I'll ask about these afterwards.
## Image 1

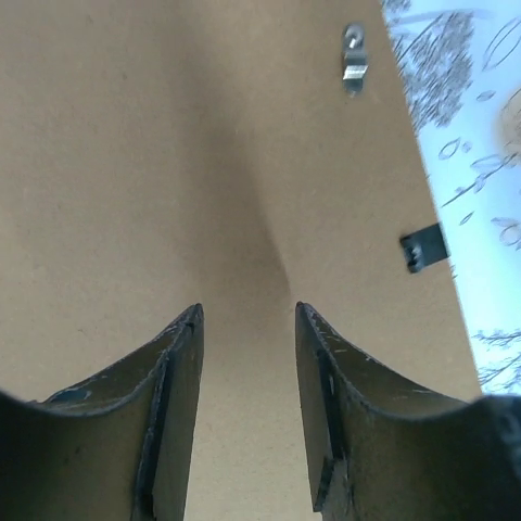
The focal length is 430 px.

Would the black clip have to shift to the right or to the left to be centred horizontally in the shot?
left

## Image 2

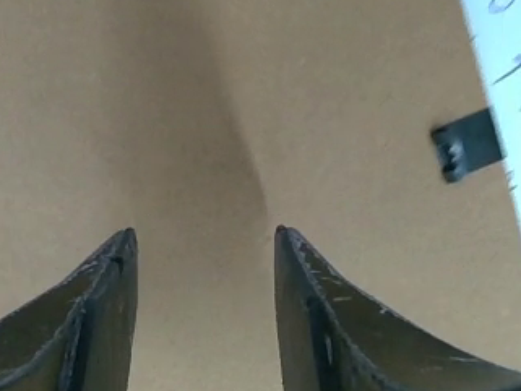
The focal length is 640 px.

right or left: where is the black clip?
right

